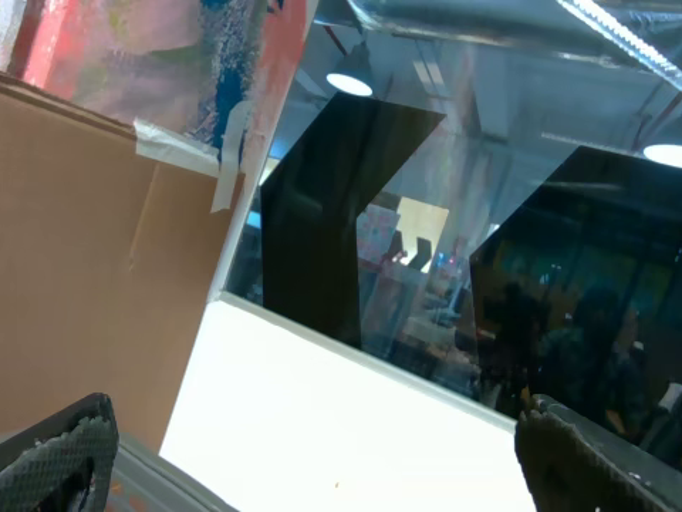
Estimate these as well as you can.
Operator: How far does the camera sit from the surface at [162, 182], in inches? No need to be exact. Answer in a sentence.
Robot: Seen from the camera, the surface at [162, 182] lies at a depth of 26 inches.
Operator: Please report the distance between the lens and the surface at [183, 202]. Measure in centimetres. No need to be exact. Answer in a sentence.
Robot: From where the picture was taken, the surface at [183, 202] is about 72 centimetres away.
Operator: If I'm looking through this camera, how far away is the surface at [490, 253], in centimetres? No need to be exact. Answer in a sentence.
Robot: The surface at [490, 253] lies at roughly 74 centimetres from the camera.
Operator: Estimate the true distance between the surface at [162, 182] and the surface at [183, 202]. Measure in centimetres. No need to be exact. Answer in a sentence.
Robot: As the crow flies, the surface at [162, 182] to the surface at [183, 202] is 6 centimetres.
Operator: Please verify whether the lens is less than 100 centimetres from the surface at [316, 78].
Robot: yes
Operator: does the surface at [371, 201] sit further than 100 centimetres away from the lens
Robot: no
